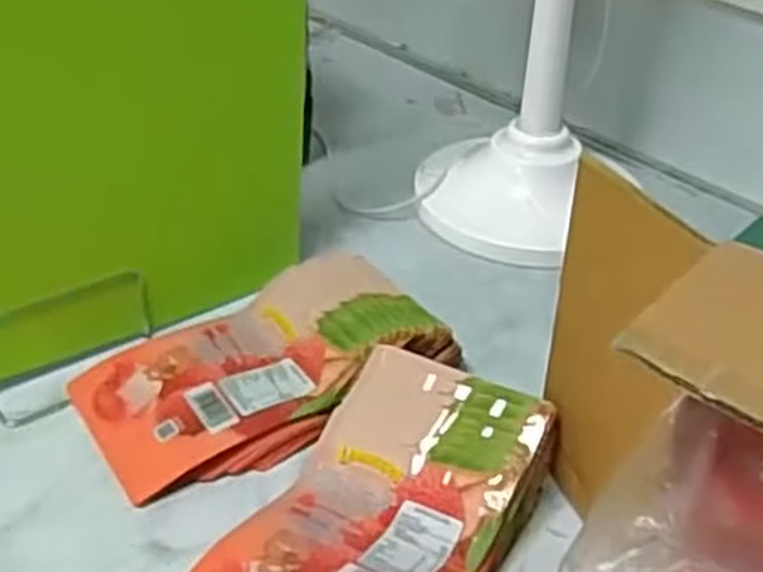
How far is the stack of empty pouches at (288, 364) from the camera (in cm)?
84.1
